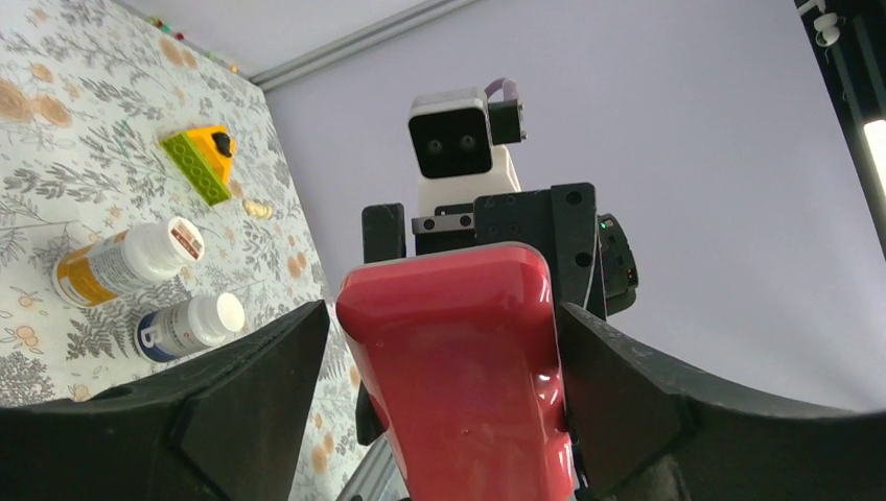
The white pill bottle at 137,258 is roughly 4.7 cm across.
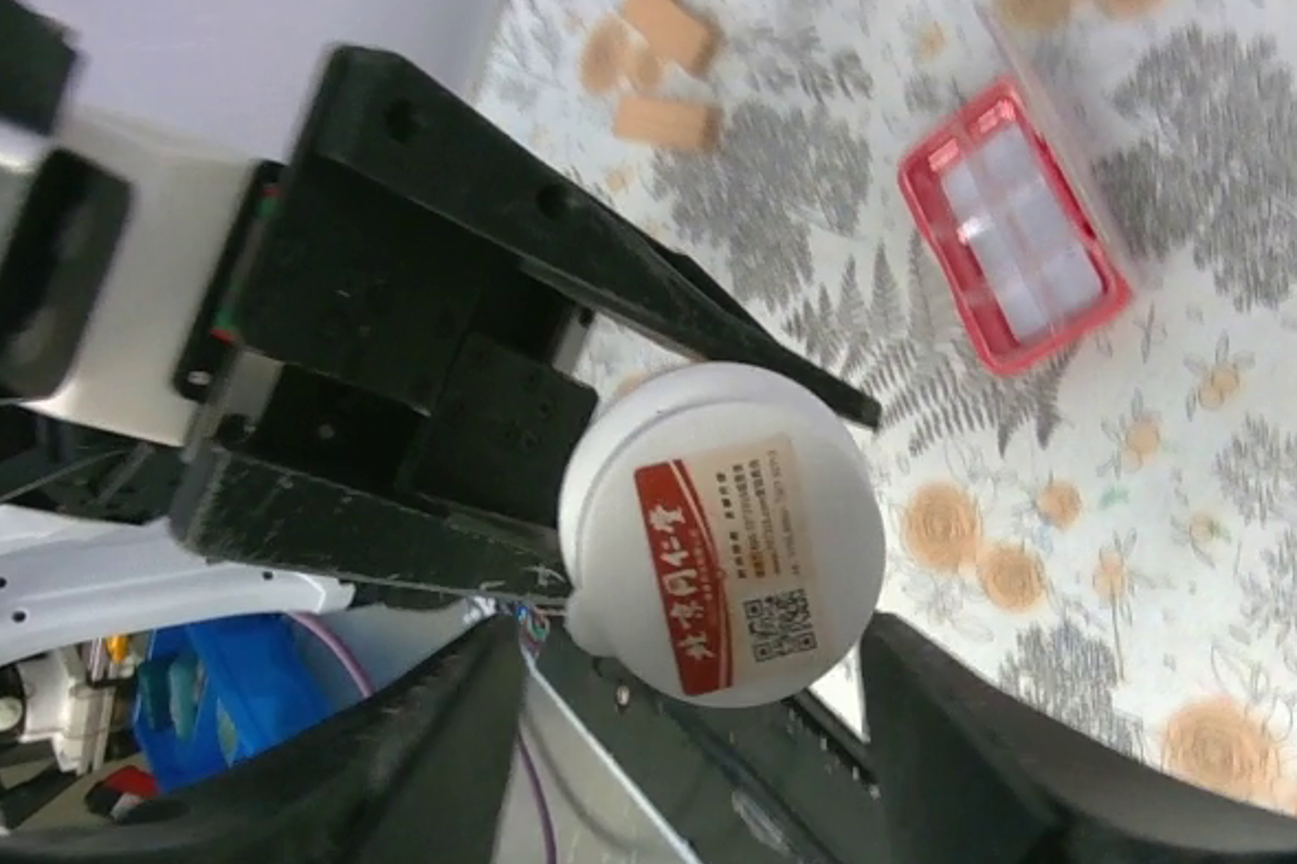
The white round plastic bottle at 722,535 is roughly 4.2 cm across.
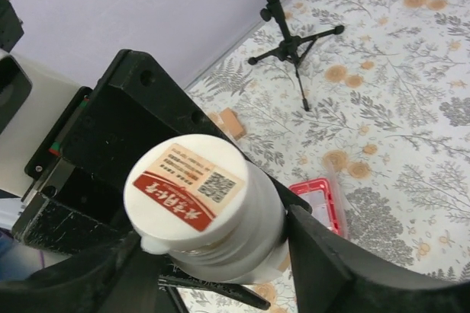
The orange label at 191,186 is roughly 2.0 cm across.
